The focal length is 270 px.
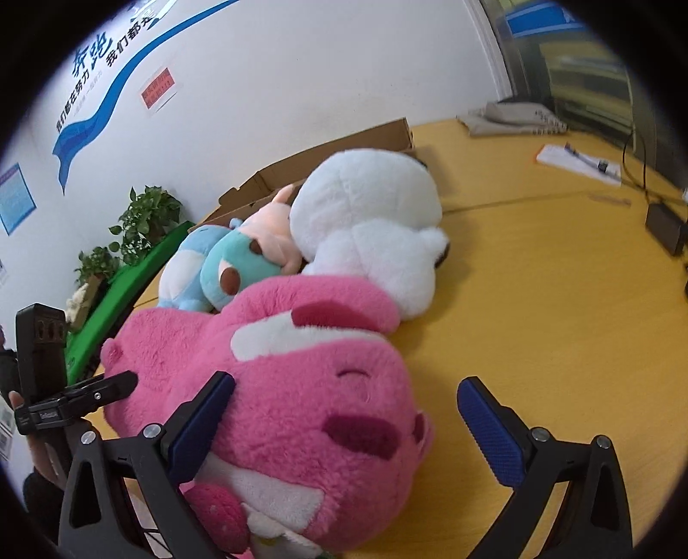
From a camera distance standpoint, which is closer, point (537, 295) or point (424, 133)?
point (537, 295)

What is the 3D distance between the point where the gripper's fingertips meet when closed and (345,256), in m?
0.113

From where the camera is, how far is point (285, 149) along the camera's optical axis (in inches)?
40.02

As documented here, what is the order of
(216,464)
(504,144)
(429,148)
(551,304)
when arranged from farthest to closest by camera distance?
(429,148)
(504,144)
(551,304)
(216,464)

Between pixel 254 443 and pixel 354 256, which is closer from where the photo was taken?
pixel 254 443

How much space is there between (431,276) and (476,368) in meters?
0.083

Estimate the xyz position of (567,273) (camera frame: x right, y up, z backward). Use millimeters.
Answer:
(212, 23, -188)

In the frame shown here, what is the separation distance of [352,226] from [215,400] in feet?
0.572

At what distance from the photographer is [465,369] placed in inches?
6.92

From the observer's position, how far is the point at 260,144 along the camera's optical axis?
1002 millimetres

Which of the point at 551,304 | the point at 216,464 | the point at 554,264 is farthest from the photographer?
the point at 554,264

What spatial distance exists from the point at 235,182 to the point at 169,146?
46.2cm

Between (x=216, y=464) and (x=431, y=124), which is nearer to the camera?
(x=216, y=464)

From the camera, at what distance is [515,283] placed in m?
0.209

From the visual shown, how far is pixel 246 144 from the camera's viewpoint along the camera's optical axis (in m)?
1.001

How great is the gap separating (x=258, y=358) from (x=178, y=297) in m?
0.266

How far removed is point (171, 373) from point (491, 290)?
264mm

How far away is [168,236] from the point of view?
3.968 feet

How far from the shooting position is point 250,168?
1.089 m

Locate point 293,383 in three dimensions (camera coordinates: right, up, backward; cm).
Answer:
(-2.1, -3.5, -10.4)

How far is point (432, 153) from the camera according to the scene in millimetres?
538

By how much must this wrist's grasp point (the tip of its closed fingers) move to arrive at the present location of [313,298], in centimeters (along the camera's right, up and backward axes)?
(-2.1, 3.6, -3.8)

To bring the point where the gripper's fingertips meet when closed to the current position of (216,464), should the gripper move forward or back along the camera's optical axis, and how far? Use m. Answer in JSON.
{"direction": "back", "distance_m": 0.053}

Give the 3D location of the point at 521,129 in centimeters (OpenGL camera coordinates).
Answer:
(47.2, 45.0, -48.6)

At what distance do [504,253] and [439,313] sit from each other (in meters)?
0.105

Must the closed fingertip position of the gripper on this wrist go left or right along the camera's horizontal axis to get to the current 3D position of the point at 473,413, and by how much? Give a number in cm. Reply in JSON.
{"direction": "right", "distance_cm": 5.1}

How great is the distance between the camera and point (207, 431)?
0.079 metres
